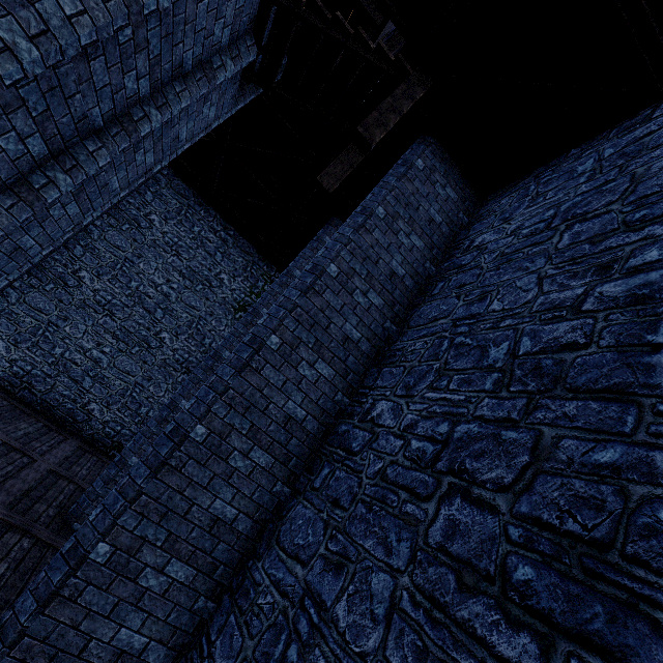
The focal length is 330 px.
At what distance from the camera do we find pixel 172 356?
13.3m

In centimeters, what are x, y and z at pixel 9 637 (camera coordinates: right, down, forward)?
(-313, 298, 323)

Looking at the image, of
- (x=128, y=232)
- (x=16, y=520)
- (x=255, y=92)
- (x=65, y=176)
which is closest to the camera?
(x=65, y=176)

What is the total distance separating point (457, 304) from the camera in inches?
187

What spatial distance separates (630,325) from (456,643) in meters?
2.54

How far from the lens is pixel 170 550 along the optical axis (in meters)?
3.86

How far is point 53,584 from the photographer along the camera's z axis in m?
3.42

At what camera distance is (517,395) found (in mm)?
2900

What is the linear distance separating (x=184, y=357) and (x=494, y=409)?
12.9 metres

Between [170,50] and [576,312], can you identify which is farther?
[170,50]

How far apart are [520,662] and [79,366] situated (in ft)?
47.1

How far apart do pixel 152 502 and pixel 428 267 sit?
18.1ft

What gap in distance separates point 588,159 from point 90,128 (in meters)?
6.68

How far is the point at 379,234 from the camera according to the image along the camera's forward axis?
573cm

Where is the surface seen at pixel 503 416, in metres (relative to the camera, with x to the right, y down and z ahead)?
(1.48, 0.73, 2.85)

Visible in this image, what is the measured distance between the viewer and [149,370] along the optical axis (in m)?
12.9

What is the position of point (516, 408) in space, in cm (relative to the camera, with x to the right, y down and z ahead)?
(157, 65, 281)

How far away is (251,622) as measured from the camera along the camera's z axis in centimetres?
339

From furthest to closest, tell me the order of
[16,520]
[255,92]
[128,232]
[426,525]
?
[128,232] → [255,92] → [16,520] → [426,525]

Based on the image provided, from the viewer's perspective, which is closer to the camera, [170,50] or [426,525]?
[426,525]

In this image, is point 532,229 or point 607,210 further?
point 532,229

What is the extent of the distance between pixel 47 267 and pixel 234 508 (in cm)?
1259

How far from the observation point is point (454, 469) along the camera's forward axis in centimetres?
285
